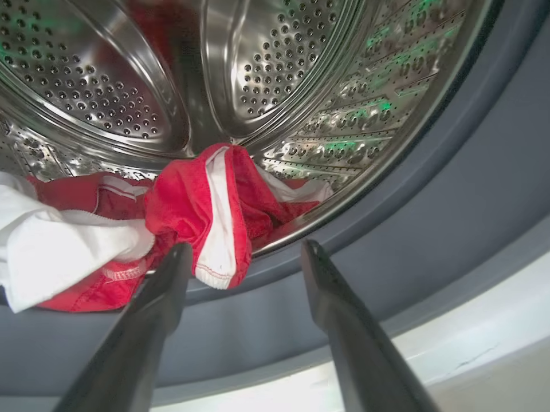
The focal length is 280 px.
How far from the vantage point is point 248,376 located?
15.0cm

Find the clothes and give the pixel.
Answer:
(186, 212)

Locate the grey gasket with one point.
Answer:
[489, 199]

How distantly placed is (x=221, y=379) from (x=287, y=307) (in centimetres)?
5.4

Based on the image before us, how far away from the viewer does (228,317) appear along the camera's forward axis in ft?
0.568

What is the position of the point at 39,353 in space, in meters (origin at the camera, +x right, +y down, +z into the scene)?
(-0.130, 0.082, 0.140)

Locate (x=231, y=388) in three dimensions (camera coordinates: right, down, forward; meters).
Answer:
(-0.024, 0.099, 0.148)

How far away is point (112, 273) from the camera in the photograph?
16.0 centimetres

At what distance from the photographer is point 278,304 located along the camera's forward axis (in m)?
0.171

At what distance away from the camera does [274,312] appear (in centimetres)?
16.8

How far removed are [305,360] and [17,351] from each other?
15.4cm

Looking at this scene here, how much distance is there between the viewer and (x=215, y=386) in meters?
0.152

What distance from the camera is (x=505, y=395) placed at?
163 mm

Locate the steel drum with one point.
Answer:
(117, 85)

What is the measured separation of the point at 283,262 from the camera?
185 mm

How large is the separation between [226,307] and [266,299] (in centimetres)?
2.7
